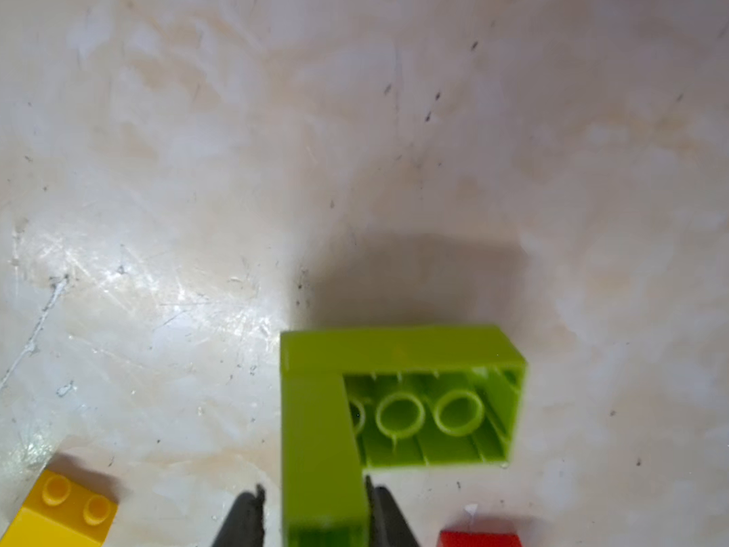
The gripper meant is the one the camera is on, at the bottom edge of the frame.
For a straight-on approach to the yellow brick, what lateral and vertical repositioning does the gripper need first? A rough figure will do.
The offset is 94 mm to the left and 72 mm down.
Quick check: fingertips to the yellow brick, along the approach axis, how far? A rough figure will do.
The yellow brick: 41 mm.
